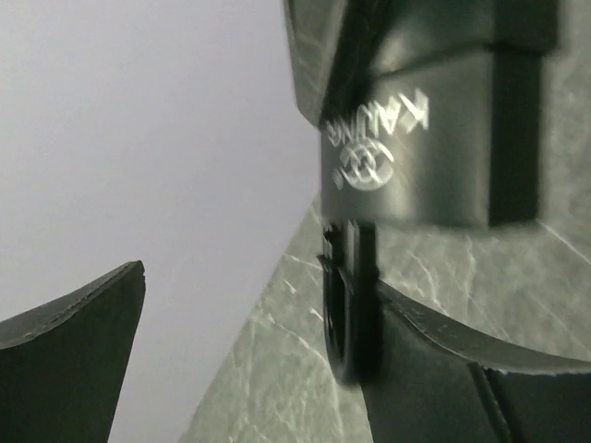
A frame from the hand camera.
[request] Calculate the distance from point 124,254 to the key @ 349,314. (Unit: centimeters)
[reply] 56.3 cm.
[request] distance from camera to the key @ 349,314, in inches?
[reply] 4.2 in.
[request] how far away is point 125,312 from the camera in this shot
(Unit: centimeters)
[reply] 12.4 cm.
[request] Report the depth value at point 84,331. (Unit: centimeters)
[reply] 9.3 cm.
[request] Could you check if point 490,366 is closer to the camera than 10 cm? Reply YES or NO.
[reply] YES.
